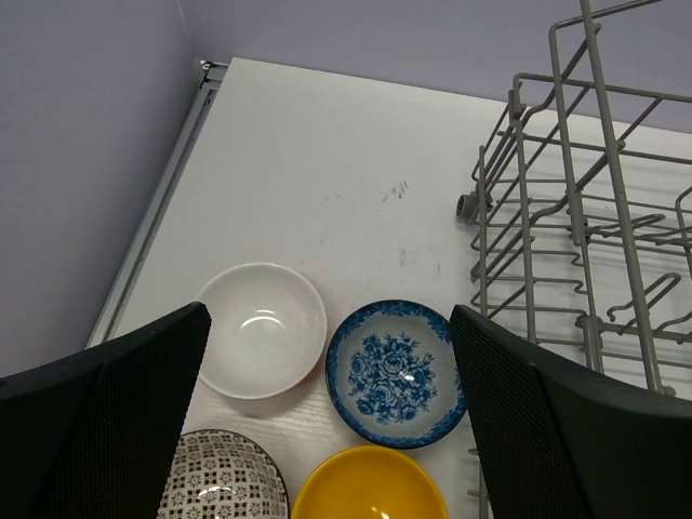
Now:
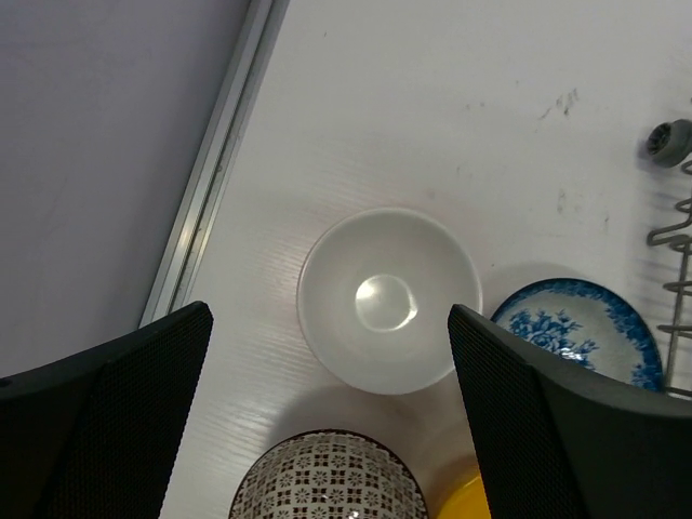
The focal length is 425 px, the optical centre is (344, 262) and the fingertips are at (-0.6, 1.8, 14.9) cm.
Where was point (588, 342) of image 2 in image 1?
[427, 355]
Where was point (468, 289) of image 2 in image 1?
[320, 318]
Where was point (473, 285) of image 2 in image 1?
[321, 315]
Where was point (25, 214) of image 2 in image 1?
out of view
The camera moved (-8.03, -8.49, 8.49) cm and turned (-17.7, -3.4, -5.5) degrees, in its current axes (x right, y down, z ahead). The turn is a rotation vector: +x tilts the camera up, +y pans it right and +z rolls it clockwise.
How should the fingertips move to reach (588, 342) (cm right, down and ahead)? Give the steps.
Same point in image 1: (427, 355)
Lens distortion: small
With the camera's turn undone = (427, 355) rotated by (17.7, 3.4, 5.5) degrees = (449, 231)
Shift in x = 449 - 588 = -139 px
Pixels from centre = 449 - 344 = 105 px
Depth = (focal length · move right - pixels from centre · move ahead) / shift = (425 · (-8.03) - 105 · 8.49) / (-139) = (-3412.75 - 891.45) / (-139) = -4304.2 / (-139) = 31.0 cm
Right of the camera ≈ 18.1 cm
Down from the camera ≈ 5.9 cm
From the fingertips = (right, down, depth) - fingertips = (18.1, 5.9, 31.0) - (-0.6, 1.8, 14.9) = (18.7, 4.1, 16.1) cm
Between the fingers? no
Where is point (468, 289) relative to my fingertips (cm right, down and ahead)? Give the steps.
Same point in image 1: (320, 318)
Lens distortion: small
With the camera's turn undone = (320, 318) rotated by (17.7, 3.4, 5.5) degrees = (346, 184)
Shift in x = 346 - 468 = -122 px
Pixels from centre = 346 - 344 = 2 px
Depth = (focal length · move right - pixels from centre · move ahead) / shift = (425 · (-8.03) - 2 · 8.49) / (-122) = (-3412.75 - 16.98) / (-122) = -3429.73 / (-122) = 28.1 cm
Right of the camera = (x - centre x) · depth / focal length = (468 - 344) · 28.1 / 425 = 8.2 cm
Down from the camera = (y - centre y) · depth / focal length = (289 - 262) · 28.1 / 425 = 1.8 cm
From the fingertips = (right, down, depth) - fingertips = (8.2, 1.8, 28.1) - (-0.6, 1.8, 14.9) = (8.8, 0.0, 13.2) cm
Between the fingers? no
